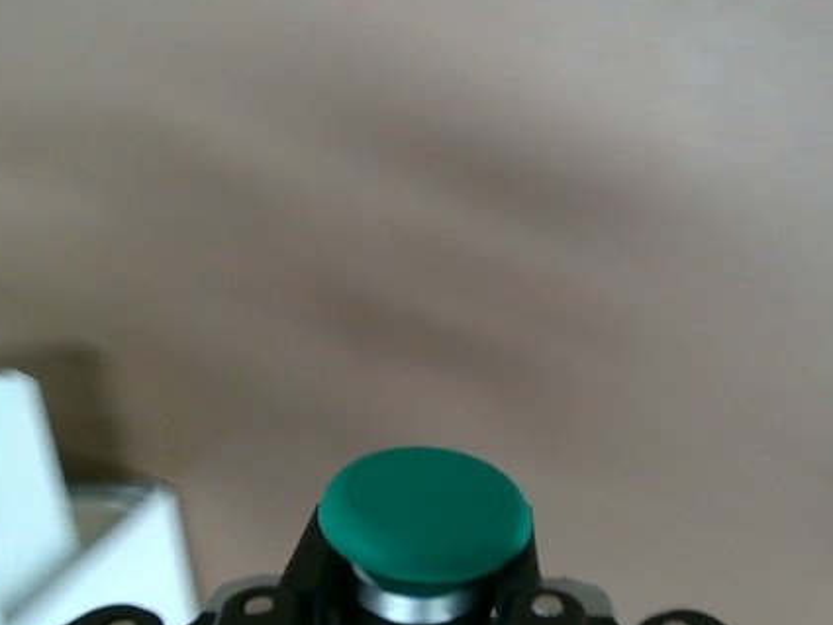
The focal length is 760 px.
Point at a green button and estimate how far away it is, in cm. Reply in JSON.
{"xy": [426, 518], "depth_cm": 14.4}
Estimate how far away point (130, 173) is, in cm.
43.0
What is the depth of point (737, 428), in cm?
41.6
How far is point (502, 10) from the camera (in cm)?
38.1
